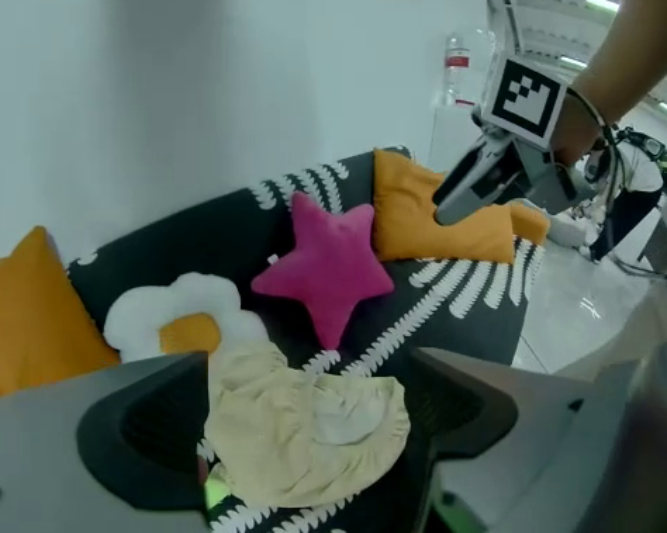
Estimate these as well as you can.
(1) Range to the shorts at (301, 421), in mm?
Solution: 320 millimetres
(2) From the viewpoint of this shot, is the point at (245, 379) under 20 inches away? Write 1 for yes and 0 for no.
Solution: 1
